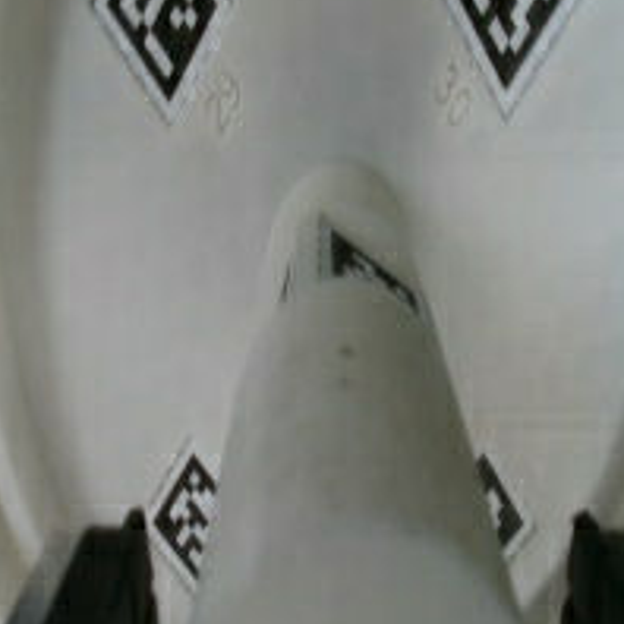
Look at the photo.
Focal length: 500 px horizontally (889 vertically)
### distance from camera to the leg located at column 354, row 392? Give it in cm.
6.2 centimetres

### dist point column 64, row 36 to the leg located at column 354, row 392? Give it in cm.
10.4 centimetres

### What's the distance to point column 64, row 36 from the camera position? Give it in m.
0.127 metres

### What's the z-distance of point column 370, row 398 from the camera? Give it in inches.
2.4 inches

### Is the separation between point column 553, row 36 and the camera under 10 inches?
Yes

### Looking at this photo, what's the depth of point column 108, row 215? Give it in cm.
13.8 centimetres

